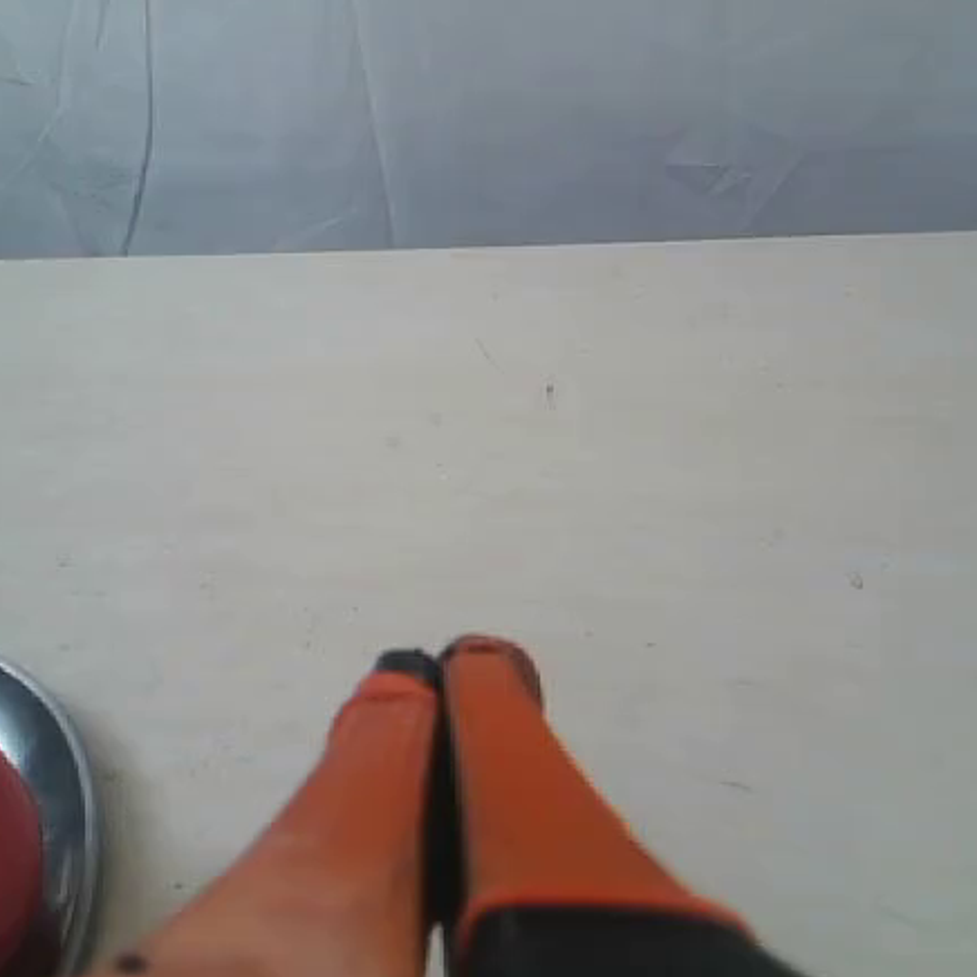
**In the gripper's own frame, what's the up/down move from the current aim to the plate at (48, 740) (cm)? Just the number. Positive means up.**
-15.4

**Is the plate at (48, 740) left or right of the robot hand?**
left

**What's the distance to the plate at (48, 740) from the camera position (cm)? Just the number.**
37.3

